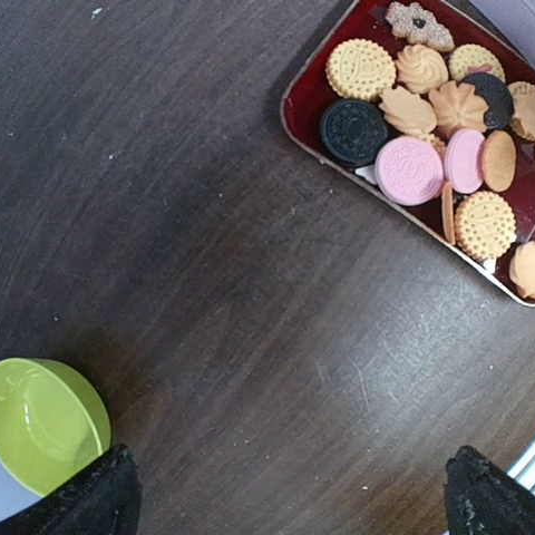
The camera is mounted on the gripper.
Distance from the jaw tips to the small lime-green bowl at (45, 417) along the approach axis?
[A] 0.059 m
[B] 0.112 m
[B] 0.112 m
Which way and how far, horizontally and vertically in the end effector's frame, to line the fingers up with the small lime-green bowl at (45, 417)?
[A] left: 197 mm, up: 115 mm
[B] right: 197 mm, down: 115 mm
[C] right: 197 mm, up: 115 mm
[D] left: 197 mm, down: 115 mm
[D] left: 197 mm, down: 115 mm
